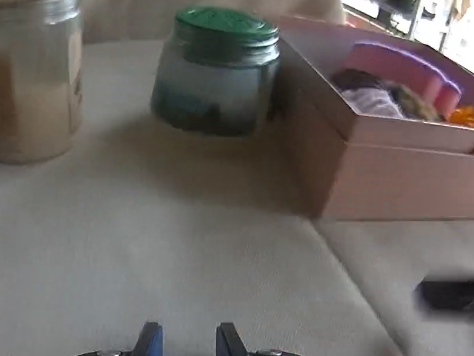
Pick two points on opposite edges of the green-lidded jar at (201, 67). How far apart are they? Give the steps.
True size ~ 7.1 cm
Edges: (160, 60), (272, 81)
Size in pixels = sqrt((272 - 160)**2 + (81 - 60)**2) = 114 px
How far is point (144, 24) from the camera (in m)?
0.402
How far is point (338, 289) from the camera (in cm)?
20.8
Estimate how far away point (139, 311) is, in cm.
18.6
